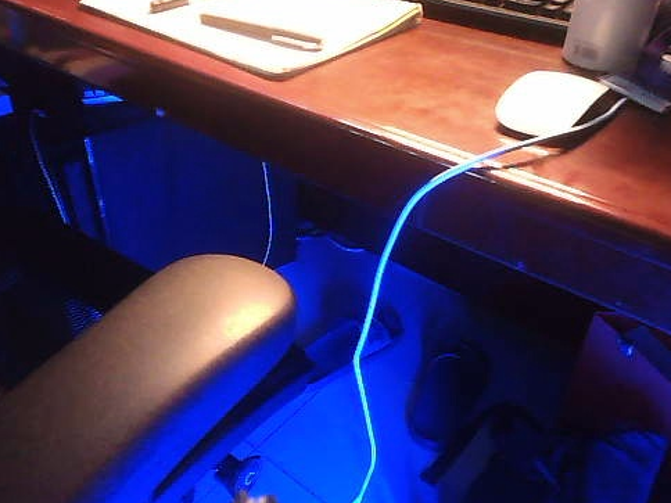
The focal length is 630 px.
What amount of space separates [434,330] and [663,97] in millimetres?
973

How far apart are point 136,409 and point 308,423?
3.084ft

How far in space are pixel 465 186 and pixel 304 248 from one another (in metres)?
1.246

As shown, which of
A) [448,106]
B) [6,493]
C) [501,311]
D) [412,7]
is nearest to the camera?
[6,493]

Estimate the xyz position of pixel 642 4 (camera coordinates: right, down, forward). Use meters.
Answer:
(0.241, -0.194, 0.504)

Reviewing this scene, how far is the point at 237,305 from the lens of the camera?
0.362m

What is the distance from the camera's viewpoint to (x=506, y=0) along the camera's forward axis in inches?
24.53

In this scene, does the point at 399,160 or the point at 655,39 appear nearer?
the point at 399,160

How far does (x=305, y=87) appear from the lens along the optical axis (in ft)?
1.635

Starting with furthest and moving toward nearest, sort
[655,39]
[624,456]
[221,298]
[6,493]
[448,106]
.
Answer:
[624,456] → [655,39] → [448,106] → [221,298] → [6,493]

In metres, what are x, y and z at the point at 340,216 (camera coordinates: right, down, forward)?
(0.013, -0.091, 1.653)

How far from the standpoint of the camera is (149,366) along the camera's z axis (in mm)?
318

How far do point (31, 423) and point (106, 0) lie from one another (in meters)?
0.485

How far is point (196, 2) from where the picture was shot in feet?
2.095

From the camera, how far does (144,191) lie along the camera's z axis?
1216 millimetres

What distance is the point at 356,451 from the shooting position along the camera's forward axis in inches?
45.30

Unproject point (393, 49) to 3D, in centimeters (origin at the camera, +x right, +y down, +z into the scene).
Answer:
(5.2, -18.3, 57.2)

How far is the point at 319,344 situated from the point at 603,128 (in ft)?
3.249

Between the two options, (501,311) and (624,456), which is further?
(501,311)

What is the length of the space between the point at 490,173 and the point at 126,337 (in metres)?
0.240

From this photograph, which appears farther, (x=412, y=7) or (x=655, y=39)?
(x=412, y=7)

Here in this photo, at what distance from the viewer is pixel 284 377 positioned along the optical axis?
0.583m

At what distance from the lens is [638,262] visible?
0.362 meters
